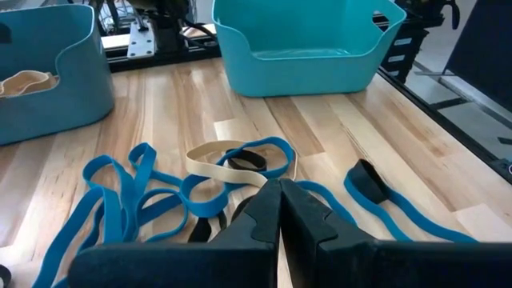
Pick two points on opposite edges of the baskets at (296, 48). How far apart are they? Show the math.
True size ≈ 24.3 cm
Edge pixels: (220, 48), (388, 48)
Size in the image = 388 - 220 = 168 px
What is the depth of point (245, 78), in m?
0.391
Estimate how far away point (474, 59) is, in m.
1.863
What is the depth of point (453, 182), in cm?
30.3
